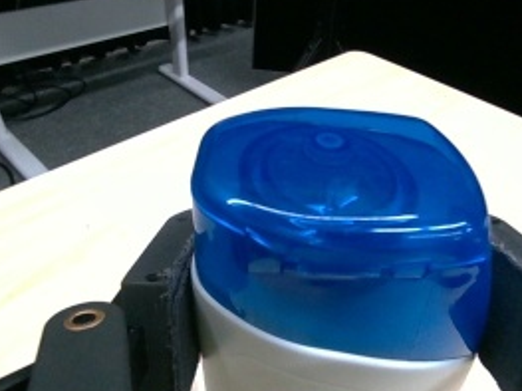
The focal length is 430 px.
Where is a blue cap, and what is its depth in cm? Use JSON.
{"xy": [342, 229], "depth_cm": 6.5}
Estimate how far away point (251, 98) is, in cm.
52.8
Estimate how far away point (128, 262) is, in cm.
32.4
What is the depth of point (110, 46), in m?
2.012
